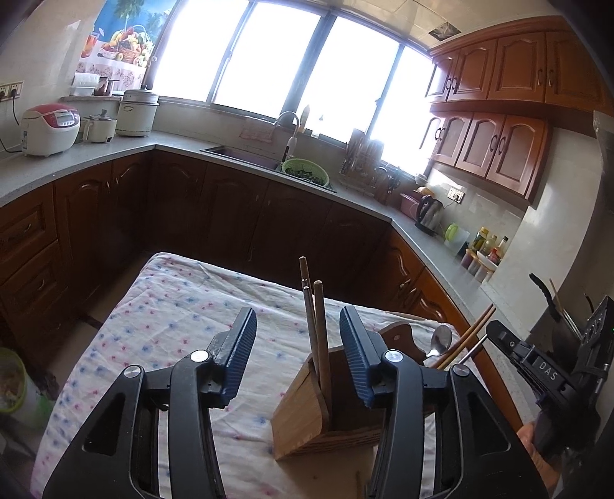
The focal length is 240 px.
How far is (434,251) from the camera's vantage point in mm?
1004

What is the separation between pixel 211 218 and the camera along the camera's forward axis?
127.9cm

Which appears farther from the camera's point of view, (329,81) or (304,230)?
(329,81)

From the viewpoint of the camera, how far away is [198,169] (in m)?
1.141

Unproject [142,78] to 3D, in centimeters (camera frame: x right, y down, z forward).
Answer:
(-131.4, -149.1, 129.5)

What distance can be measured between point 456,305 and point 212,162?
126.1 cm

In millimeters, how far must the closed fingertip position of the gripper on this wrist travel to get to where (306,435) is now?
112

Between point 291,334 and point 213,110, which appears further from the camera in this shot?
point 213,110

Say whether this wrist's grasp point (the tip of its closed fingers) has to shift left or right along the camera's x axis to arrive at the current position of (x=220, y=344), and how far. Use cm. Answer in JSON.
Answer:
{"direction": "left", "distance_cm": 3.0}

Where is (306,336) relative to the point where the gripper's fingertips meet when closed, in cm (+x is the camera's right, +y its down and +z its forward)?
(1.9, 10.7, 24.9)

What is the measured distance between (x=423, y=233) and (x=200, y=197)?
4.244ft

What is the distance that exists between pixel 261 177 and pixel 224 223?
0.339m

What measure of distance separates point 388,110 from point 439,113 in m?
0.447

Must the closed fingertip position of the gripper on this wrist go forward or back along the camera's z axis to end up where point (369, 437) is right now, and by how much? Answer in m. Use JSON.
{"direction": "forward", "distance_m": 0.039}

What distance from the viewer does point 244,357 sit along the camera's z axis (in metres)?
0.093

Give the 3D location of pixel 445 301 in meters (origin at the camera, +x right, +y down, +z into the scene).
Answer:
(0.535, 0.175, 0.711)

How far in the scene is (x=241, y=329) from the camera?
0.097 metres

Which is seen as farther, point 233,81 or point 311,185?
point 233,81

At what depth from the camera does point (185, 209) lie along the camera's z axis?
124.8 centimetres

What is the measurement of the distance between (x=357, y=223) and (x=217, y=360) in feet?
4.194

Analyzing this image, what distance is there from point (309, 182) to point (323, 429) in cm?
122.3

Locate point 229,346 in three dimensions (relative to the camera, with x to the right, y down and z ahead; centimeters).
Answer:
(-2.6, 3.7, 8.5)

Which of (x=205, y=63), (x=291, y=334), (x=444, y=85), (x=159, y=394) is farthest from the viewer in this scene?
(x=205, y=63)

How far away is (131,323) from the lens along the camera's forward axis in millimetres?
271

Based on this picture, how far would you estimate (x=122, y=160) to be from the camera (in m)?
0.826

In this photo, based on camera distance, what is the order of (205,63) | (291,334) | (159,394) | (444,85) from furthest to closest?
(205,63), (444,85), (291,334), (159,394)

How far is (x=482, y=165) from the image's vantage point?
2.922 ft
